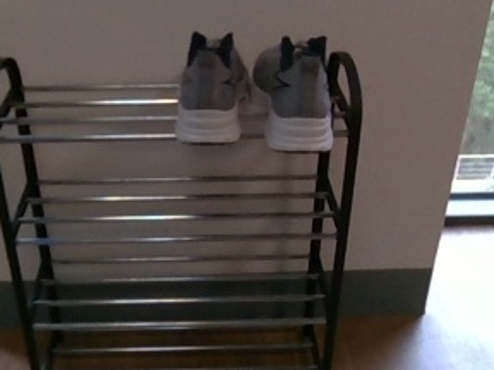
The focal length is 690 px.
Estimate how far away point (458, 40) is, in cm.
98.9
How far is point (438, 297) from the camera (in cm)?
136.3
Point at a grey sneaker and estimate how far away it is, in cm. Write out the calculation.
Location: (290, 71)
Edges: (287, 36), (297, 149)
Apparent size = sqrt((297 - 287)^2 + (149 - 36)^2) = 113 px
Real size ≈ 14.2 cm
Distance from the camera = focal length * real size / apparent size = 690 * 14.2 / 113 = 86.7 cm
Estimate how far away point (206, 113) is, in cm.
84.8
